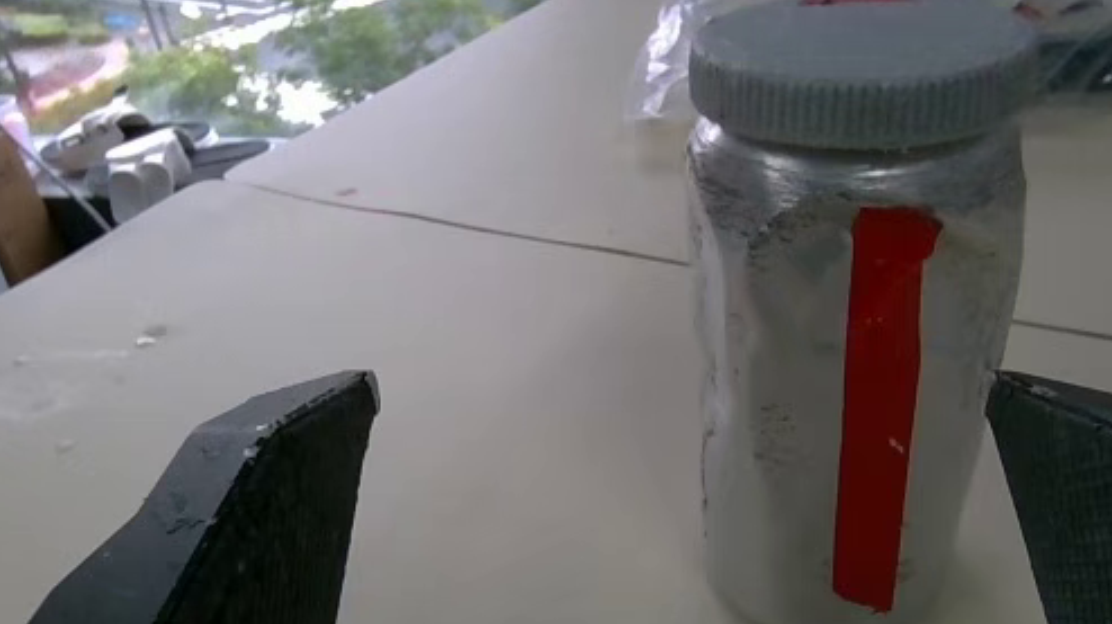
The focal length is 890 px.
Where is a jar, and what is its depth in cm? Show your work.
Pixel: (858, 354)
Opposite edges: (699, 313), (1009, 321)
Size in the image = √((1009 - 699)² + (321 - 313)²) = 310 px
Real size ≈ 3.9 cm
Depth = focal length × real size / size in the image = 890 × 3.9 / 310 = 11.2 cm
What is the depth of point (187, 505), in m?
0.070
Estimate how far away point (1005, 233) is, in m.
0.099
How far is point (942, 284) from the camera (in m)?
0.099
